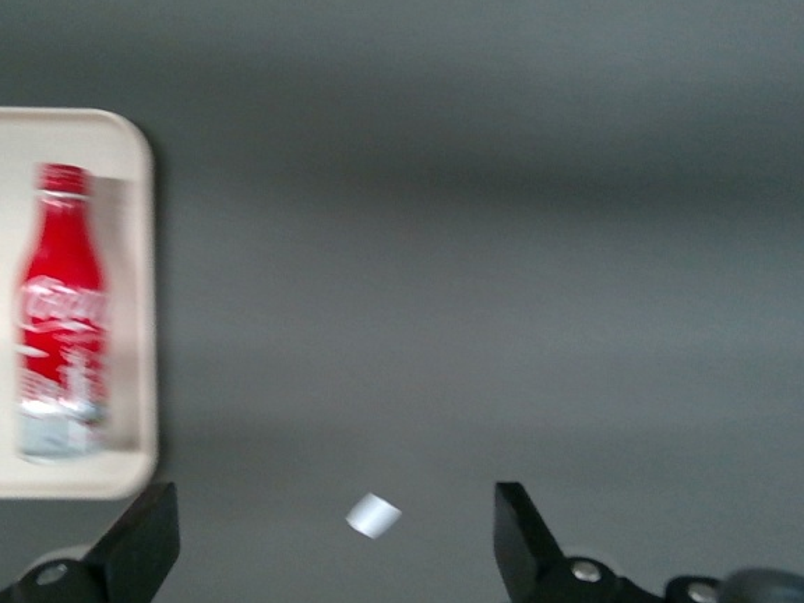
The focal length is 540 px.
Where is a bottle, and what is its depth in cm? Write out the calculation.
Position in the image: (60, 307)
Edge pixels: (61, 165), (61, 458)
Apparent span = 458 - 165 = 293 px
Actual span ≈ 19.0 cm
Depth = focal length · actual span / apparent span = 540 · 19.0 / 293 = 35.0 cm
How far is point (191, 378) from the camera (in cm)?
38.4
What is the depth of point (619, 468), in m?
0.40
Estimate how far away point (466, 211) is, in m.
0.39
